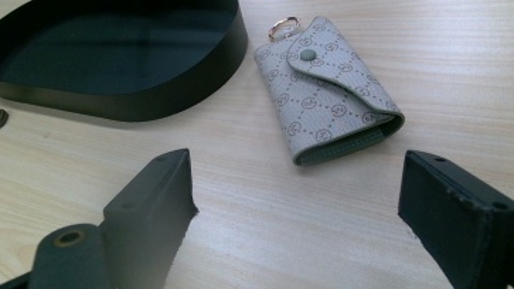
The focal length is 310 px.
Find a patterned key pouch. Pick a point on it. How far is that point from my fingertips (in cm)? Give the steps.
Where the fingertips would meet: pixel (292, 166), depth: about 11.2 cm
Patterned key pouch: pixel (327, 99), depth: about 17.9 cm
Ahead = object depth - fingertip depth = 17.9 - 11.2 = 6.7 cm
Right of the fingertips: about 2.6 cm
Down from the fingertips: about -3.5 cm
Total distance = sqrt(ahead^2 + right^2 + down^2) = sqrt(6.7^2 + 2.6^2 + (-3.5)^2) = 8.0 cm
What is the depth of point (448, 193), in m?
0.075
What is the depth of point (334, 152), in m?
0.179
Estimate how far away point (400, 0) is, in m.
0.258
